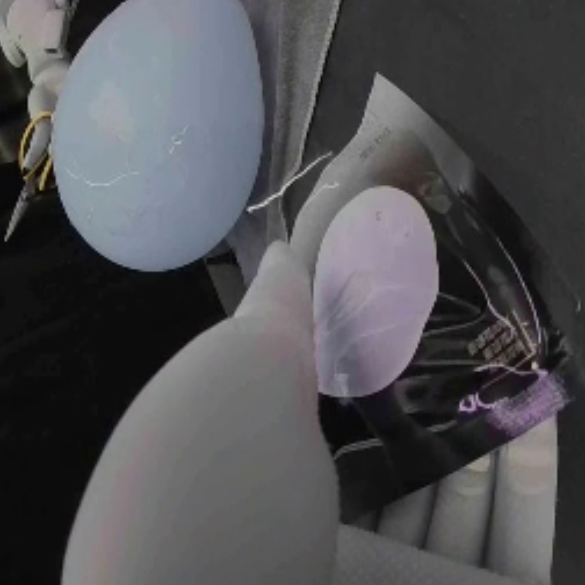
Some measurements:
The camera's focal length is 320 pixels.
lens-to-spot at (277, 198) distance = 0.26 m
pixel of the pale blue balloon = (163, 124)
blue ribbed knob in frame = no
